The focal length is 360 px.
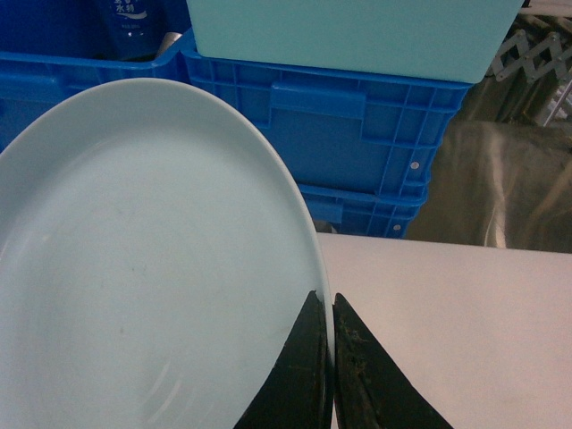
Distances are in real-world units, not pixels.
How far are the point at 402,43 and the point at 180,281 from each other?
0.323 m

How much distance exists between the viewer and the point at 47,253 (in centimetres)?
15.1

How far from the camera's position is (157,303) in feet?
0.422

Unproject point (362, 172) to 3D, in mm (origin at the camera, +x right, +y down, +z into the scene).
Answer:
(89, -63, 458)

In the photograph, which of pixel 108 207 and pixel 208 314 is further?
pixel 108 207

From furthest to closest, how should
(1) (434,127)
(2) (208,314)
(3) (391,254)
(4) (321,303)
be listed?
(3) (391,254)
(1) (434,127)
(2) (208,314)
(4) (321,303)

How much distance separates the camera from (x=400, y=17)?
1.068 ft

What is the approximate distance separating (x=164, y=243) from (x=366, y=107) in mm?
319

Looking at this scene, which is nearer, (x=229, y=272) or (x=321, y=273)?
(x=321, y=273)

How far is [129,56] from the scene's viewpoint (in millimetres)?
688

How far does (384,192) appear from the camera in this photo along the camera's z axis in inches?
18.69

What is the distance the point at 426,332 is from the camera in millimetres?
402

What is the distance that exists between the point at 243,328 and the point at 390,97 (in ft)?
1.108

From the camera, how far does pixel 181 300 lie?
0.409 feet

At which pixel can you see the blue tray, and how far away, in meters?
(335,147), 0.436 meters

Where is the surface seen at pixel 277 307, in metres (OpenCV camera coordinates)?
(-0.005, 0.026, 0.109)

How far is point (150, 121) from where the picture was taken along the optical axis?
136 millimetres

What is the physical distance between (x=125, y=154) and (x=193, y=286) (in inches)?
2.52
